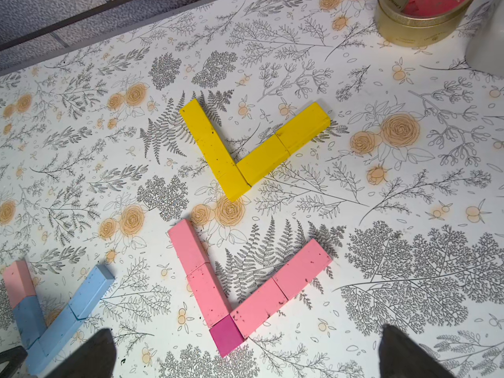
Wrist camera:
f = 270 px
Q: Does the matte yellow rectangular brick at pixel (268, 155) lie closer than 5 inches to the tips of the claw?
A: Nope.
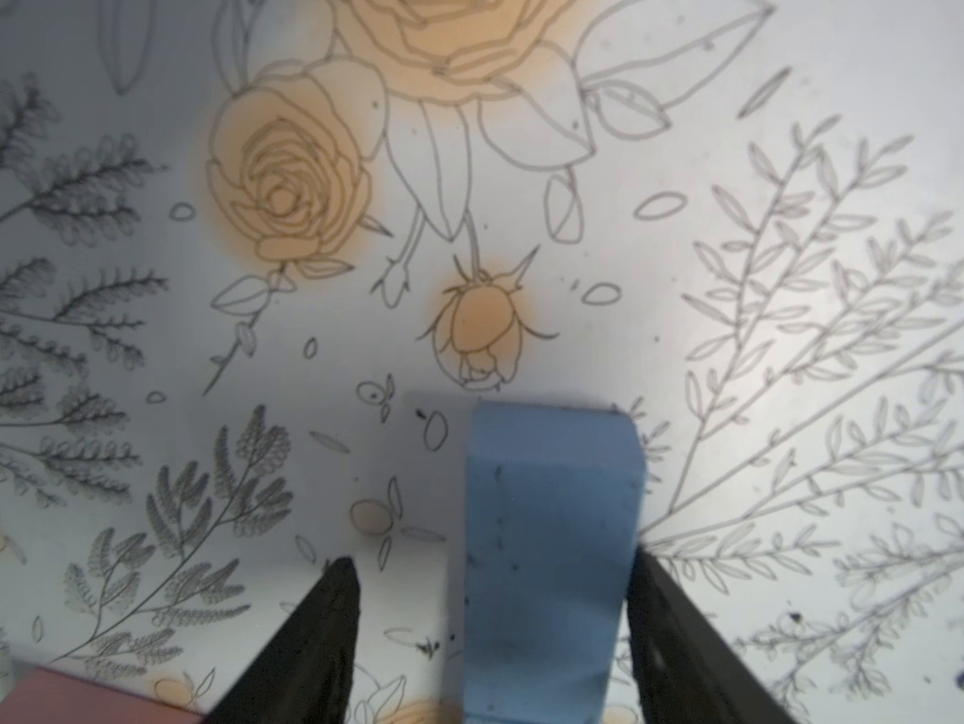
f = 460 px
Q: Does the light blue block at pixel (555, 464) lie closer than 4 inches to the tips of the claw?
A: Yep.
